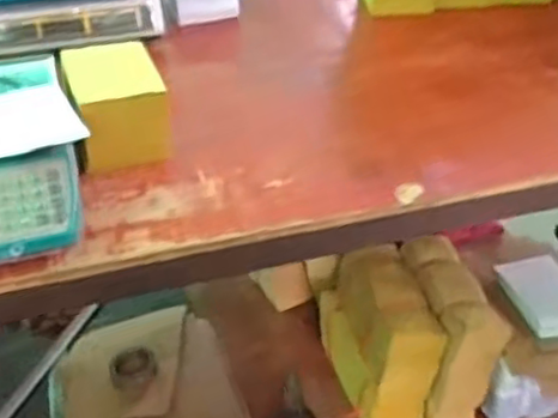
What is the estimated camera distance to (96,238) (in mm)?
868

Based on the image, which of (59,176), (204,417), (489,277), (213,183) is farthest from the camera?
(489,277)

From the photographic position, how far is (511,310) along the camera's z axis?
50.48 inches

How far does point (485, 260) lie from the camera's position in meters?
1.36

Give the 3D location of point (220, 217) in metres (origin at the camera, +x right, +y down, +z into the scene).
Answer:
(-0.068, 0.010, 0.898)

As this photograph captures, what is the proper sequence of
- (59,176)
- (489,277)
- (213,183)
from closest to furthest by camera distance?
(59,176)
(213,183)
(489,277)

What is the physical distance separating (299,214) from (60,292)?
0.79m

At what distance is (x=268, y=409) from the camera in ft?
4.61

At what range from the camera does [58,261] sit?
834mm

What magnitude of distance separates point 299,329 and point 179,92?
1.676 ft

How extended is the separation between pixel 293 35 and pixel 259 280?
476 millimetres

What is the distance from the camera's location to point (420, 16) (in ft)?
4.47

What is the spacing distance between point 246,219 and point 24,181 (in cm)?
25.1

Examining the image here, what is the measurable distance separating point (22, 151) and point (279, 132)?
38.6cm

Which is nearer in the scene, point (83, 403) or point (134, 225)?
point (134, 225)

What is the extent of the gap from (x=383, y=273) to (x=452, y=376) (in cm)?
19.6

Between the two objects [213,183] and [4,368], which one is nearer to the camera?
[213,183]

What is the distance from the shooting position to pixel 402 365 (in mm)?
1185

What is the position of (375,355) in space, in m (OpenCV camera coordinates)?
(0.154, 0.234, 1.232)

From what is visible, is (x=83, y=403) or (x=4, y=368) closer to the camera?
(x=83, y=403)

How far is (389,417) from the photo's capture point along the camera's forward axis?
4.031 ft

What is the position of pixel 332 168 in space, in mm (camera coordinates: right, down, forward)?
(71, -54, 1029)

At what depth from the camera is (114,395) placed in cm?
118.7
